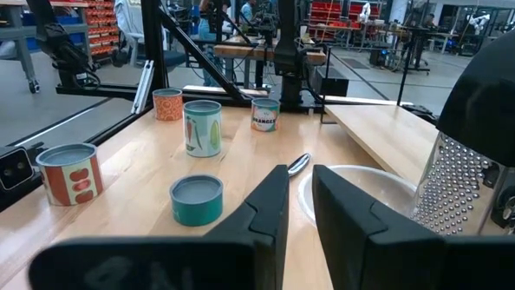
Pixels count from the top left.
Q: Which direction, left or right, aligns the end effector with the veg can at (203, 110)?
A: Left.
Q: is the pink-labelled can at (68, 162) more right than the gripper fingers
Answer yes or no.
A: No.
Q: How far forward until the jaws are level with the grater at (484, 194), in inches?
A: 2.0 in in the pointing direction.
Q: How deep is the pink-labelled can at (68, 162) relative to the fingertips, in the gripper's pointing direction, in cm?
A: Roughly 22.0 cm.
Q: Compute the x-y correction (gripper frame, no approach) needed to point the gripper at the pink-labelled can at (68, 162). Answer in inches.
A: It's 10.8 in left and 4.1 in down.
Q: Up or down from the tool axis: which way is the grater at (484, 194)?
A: In gripper coordinates, the vertical direction toward the grater at (484, 194) is down.
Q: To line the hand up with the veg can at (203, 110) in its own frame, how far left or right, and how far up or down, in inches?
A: It's 5.6 in left and 3.3 in down in the gripper's frame.
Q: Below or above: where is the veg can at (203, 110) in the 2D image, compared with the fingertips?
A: In the 2D image, the veg can at (203, 110) is above the fingertips.
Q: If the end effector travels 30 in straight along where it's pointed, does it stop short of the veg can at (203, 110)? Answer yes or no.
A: No.
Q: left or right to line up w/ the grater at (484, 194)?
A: Right, I think.
